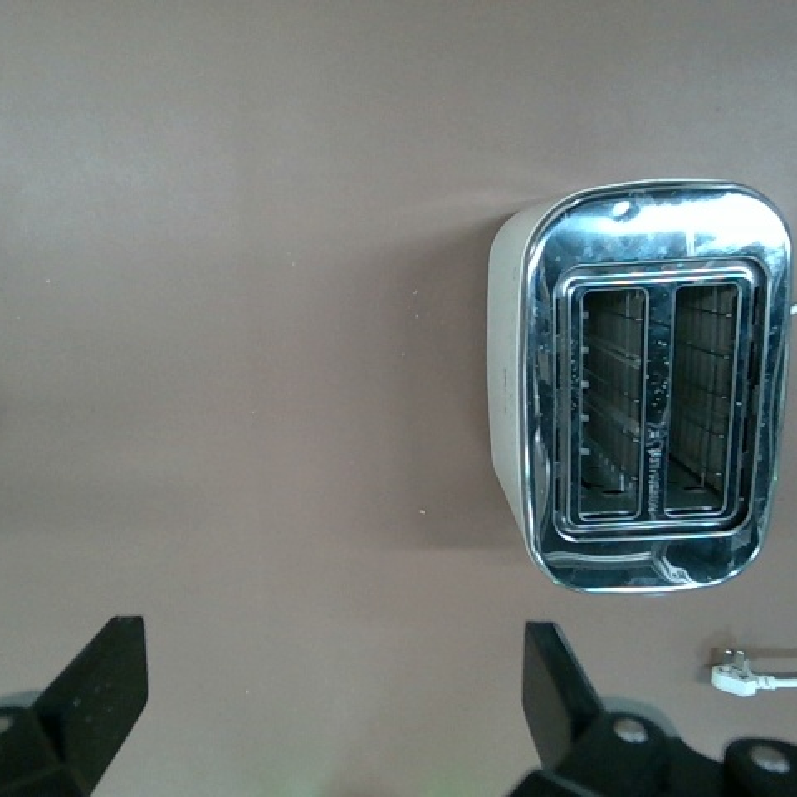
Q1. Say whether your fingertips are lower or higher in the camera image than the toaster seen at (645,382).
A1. lower

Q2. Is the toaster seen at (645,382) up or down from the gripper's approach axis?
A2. up

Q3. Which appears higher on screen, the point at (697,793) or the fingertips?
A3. the fingertips

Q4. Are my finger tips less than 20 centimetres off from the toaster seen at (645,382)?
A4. no

